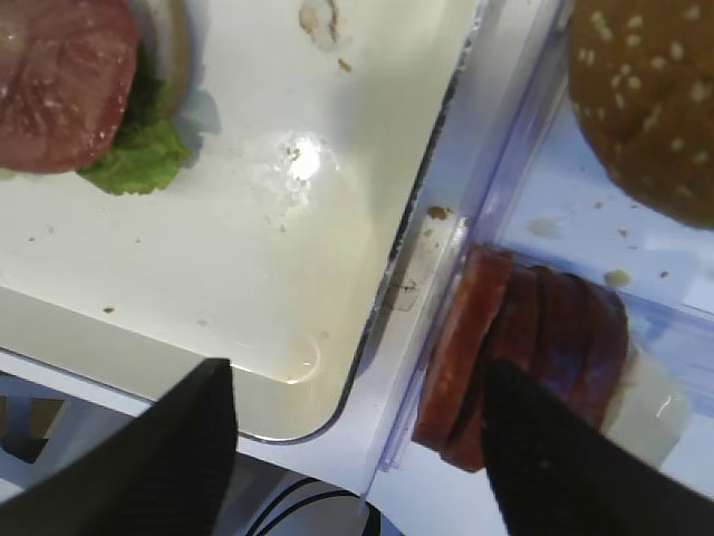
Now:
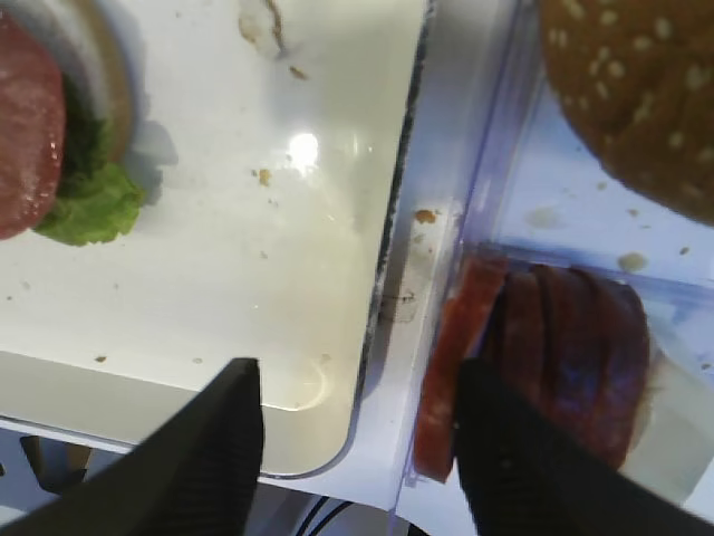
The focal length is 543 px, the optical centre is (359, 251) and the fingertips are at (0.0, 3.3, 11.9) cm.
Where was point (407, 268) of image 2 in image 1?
[413, 259]
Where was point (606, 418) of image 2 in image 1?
[583, 402]
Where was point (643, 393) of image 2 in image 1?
[616, 387]
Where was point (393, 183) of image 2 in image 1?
[418, 172]
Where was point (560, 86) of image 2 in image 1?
[581, 100]
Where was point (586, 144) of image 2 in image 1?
[596, 154]
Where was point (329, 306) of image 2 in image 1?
[336, 286]
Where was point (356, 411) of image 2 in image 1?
[349, 383]
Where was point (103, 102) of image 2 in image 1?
[166, 64]
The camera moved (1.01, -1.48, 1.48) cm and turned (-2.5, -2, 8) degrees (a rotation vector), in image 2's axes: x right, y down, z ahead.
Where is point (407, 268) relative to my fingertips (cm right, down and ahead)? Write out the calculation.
Same point in image 1: (413, 259)
Lens distortion: small
Without the rotation = (413, 259) rotated by (2.5, 2, -8) degrees = (431, 226)
Disparity in y = 226 - 268 = -42 px
Pixels from centre = 226 - 251 = -25 px
Depth = (focal length * move down - pixels from centre * move ahead) / disparity = (543 * (-1.48) - (-25) * 1.48) / (-42) = (-803.64 - (-37)) / (-42) = -766.64 / (-42) = 18.3 cm
Right of the camera = (x - centre x) * depth / focal length = (407 - 359) * 18.3 / 543 = 1.6 cm
Down from the camera = (y - centre y) * depth / focal length = (268 - 251) * 18.3 / 543 = 0.6 cm
Offset = (right, down, depth) - fingertips = (1.6, 0.6, 18.3) - (0.0, 3.3, 11.9) = (1.6, -2.7, 6.4) cm
Is that point where the fingertips would close? no
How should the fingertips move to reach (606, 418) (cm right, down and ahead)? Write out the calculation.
Same point in image 1: (583, 402)
Lens distortion: small
Without the rotation = (583, 402) rotated by (2.5, 2, -8) degrees = (621, 345)
Disparity in y = 345 - 418 = -73 px
Pixels from centre = 345 - 251 = 94 px
Depth = (focal length * move down - pixels from centre * move ahead) / disparity = (543 * (-1.48) - 94 * 1.48) / (-73) = (-803.64 - 139.12) / (-73) = -942.76 / (-73) = 12.9 cm
Right of the camera = (x - centre x) * depth / focal length = (606 - 359) * 12.9 / 543 = 5.9 cm
Down from the camera = (y - centre y) * depth / focal length = (418 - 251) * 12.9 / 543 = 4.0 cm
Offset = (right, down, depth) - fingertips = (5.9, 4.0, 12.9) - (0.0, 3.3, 11.9) = (5.9, 0.7, 1.0) cm
Is that point where the fingertips would close? no
